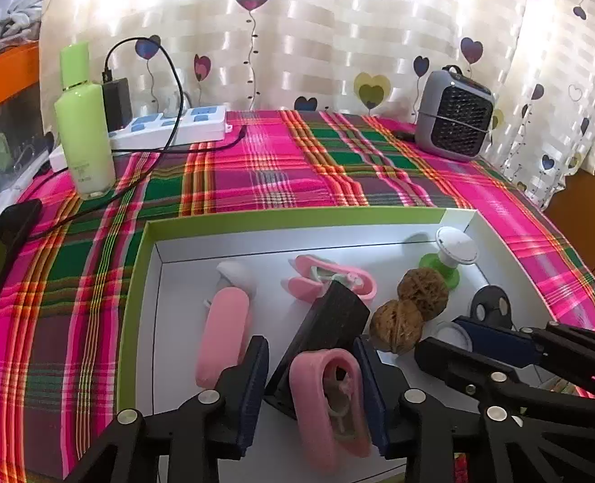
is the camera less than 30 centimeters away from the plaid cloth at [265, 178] yes
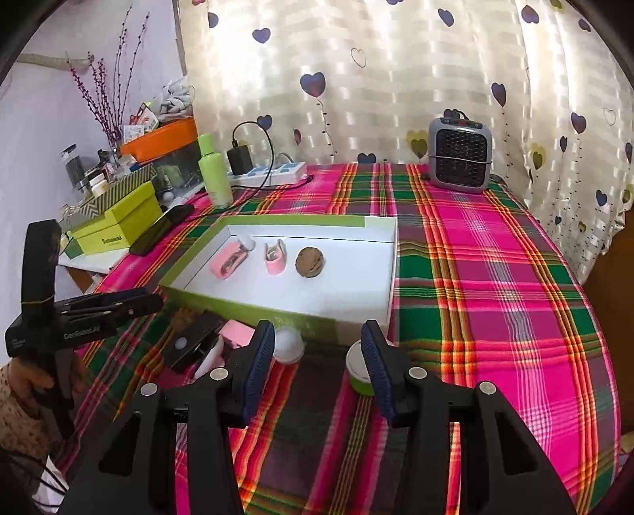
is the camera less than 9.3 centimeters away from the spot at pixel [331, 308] no
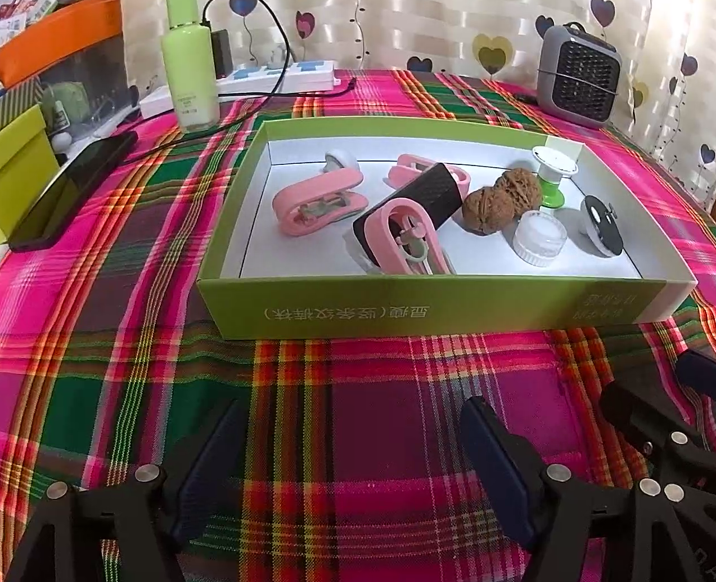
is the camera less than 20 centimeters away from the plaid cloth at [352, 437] yes
